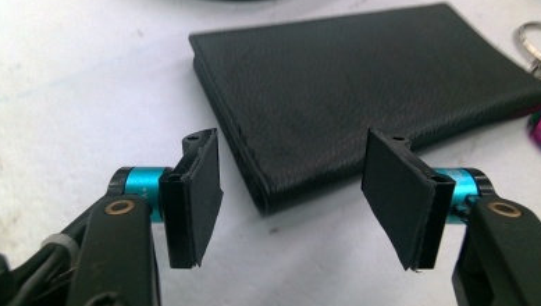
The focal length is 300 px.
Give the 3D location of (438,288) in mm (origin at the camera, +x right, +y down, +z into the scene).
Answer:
(65, 53, 118)

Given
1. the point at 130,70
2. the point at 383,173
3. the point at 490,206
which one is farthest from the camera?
the point at 130,70

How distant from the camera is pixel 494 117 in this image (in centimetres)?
16.4

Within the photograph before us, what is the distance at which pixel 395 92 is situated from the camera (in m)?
0.15

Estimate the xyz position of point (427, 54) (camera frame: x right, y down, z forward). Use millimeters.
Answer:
(93, -58, 178)

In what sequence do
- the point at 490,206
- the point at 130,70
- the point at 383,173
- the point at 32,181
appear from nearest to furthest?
the point at 490,206, the point at 383,173, the point at 32,181, the point at 130,70

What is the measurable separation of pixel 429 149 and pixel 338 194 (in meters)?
0.06

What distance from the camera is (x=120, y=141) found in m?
0.13

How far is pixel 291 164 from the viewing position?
120mm

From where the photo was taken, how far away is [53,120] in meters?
0.13

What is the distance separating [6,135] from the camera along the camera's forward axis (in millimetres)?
120

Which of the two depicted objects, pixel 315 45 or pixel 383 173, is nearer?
pixel 383 173

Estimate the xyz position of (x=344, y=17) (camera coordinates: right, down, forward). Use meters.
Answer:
(0.045, -0.082, 0.182)

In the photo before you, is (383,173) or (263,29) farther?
(263,29)

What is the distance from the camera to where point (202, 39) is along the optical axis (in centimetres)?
15.1

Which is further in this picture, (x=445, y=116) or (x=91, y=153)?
(x=445, y=116)

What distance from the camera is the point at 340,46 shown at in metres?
0.17

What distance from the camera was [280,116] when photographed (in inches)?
5.19

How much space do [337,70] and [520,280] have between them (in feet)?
0.41

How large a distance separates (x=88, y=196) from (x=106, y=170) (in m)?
0.01

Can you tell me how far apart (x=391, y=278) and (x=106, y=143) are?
0.419 ft

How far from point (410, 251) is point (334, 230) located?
0.161ft

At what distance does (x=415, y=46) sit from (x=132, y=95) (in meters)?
0.16
